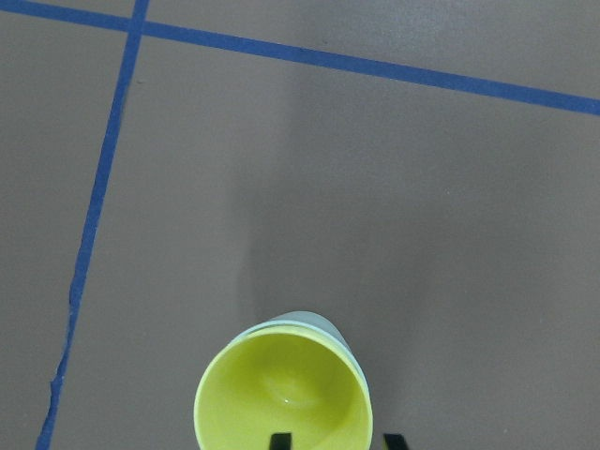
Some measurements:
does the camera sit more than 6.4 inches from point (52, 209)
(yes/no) Yes
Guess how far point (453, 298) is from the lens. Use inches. 11.1
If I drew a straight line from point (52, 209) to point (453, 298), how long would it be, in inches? 11.1
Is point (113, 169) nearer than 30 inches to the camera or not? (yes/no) Yes
